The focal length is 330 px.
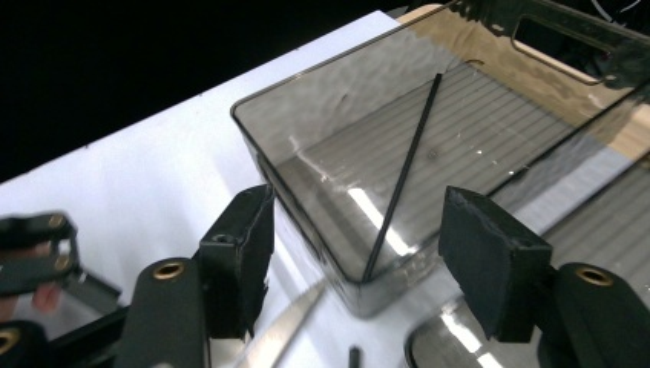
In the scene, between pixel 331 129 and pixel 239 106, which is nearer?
pixel 239 106

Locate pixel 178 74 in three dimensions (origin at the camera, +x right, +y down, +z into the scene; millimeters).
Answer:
(-185, -139, 420)

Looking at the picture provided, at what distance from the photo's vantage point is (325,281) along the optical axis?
22.9cm

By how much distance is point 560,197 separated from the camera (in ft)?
0.802

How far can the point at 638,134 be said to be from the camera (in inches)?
10.25

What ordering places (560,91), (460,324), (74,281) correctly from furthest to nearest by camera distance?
(560,91) > (460,324) > (74,281)

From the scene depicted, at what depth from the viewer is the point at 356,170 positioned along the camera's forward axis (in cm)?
28.2

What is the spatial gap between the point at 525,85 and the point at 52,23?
0.474 m

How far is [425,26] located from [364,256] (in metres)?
0.202

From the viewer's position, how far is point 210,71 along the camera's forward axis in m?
0.442

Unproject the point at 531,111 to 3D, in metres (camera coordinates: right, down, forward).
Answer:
(0.184, -0.065, 0.296)

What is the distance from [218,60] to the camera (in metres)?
0.436

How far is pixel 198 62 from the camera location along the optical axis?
42.4 cm

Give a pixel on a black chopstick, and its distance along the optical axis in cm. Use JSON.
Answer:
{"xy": [402, 180], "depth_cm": 26.8}

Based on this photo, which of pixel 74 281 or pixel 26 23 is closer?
pixel 74 281

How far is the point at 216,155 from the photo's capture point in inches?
12.26

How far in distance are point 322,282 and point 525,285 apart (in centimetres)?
17.2

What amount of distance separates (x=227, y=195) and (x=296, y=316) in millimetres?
120
